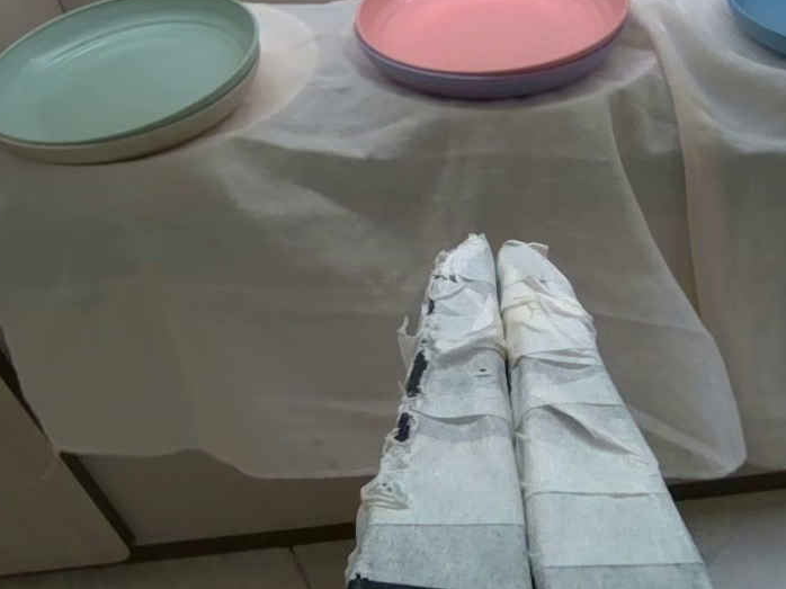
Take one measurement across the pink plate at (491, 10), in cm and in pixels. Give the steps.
Physical size ≈ 19.7 cm
Edge pixels: (358, 10), (627, 10)
Size in the image = 627 − 358 = 269 px
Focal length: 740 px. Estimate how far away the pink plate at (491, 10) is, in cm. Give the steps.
Distance from the camera = focal length × physical size / size in the image = 740 × 19.7 / 269 = 54.2 cm
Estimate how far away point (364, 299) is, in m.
0.474
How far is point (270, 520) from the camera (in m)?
0.773
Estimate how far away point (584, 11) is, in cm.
53.6
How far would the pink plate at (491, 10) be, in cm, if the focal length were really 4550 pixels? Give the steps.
Distance from the camera = focal length × physical size / size in the image = 4550 × 19.7 / 269 = 333.2 cm
